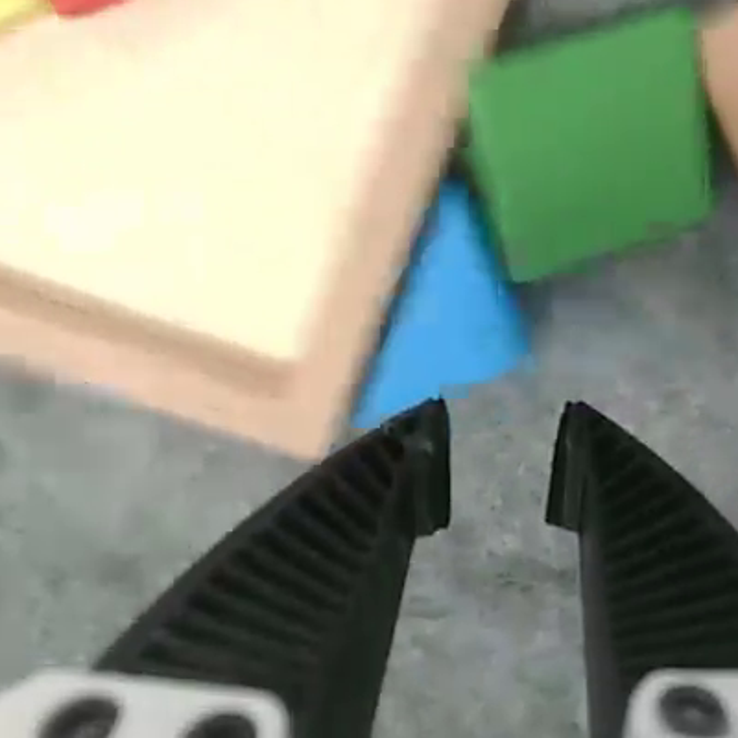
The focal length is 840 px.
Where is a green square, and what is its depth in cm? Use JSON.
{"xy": [585, 152], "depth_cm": 13.2}
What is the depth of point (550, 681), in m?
0.18
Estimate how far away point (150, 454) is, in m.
0.16
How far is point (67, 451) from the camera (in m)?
0.16
